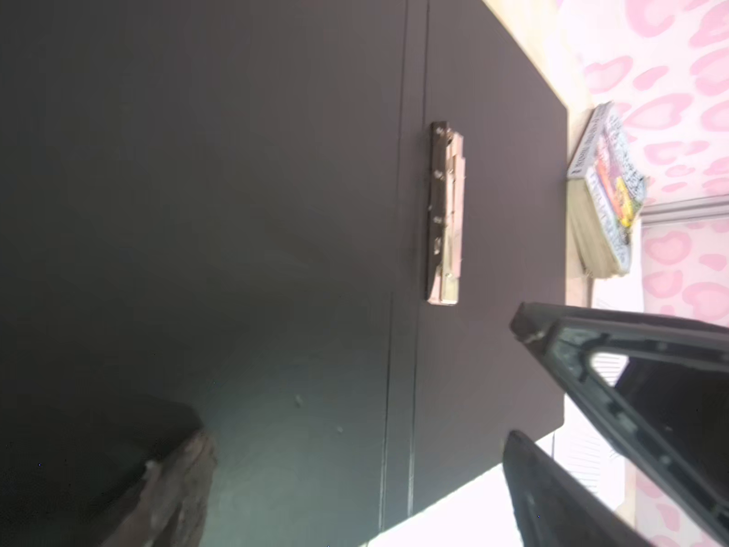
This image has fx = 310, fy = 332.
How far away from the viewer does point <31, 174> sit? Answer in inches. 2.8in.
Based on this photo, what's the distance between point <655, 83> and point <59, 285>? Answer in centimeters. 65.5cm.
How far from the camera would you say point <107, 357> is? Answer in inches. 3.2in.
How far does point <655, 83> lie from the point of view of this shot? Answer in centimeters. 44.1cm.
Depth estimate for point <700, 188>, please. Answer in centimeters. 61.5cm.
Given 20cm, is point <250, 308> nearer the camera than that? Yes.
